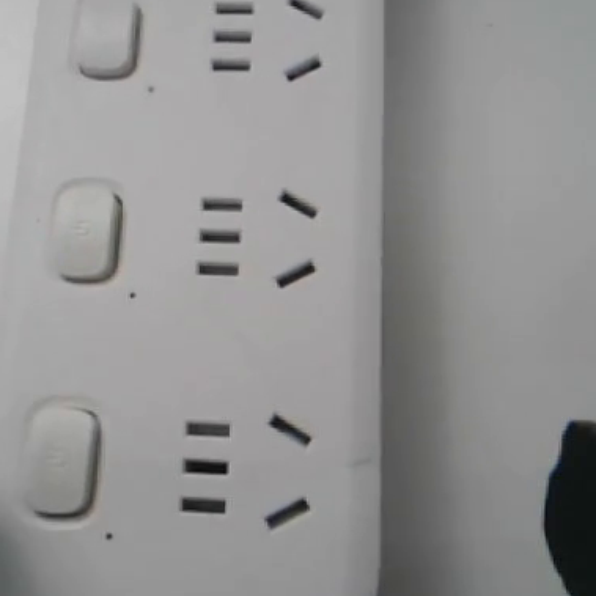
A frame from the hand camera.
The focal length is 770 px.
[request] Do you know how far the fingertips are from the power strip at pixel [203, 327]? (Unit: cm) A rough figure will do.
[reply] 3 cm
